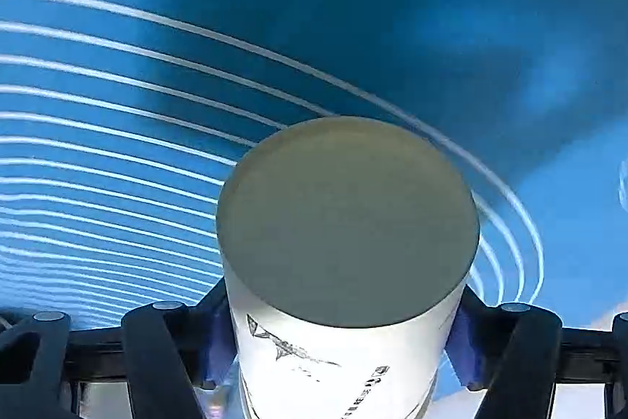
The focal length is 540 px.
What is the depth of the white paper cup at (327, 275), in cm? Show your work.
Actual span ≈ 3.9 cm
Opposite edges: (225, 275), (466, 275)
Span in pixels = 466 − 225 = 241 px
Distance from the camera = focal length × actual span / span in pixels = 540 × 3.9 / 241 = 8.7 cm
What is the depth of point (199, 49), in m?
0.093
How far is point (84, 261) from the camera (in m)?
0.161
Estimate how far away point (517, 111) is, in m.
0.118
